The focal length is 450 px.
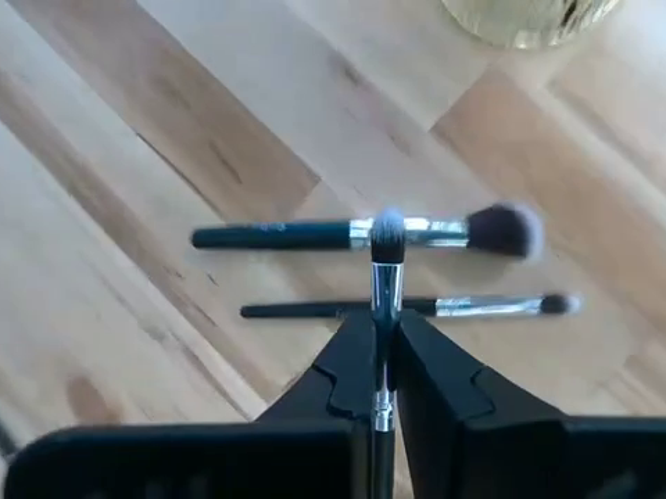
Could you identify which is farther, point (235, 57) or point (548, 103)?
point (235, 57)

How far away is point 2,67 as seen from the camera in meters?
0.224

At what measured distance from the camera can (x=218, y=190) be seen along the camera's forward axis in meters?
0.202

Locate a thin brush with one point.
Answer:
(407, 305)

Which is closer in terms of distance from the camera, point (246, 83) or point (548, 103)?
point (548, 103)

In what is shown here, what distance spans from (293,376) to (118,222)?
0.108 meters

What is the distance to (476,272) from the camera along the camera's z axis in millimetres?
180

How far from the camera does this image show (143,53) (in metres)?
0.209

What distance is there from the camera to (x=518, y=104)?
177 mm

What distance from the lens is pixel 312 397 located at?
64mm

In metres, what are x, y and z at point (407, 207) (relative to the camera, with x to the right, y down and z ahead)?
(0.031, -0.017, 0.185)

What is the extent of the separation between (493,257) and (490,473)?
0.139 meters

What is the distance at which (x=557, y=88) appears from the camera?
0.571ft

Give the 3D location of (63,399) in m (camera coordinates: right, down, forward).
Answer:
(-0.129, 0.072, 0.218)

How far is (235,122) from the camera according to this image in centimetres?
20.0

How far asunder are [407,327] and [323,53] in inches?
5.62

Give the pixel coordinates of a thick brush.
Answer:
(365,232)

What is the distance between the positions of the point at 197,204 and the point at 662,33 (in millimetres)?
200
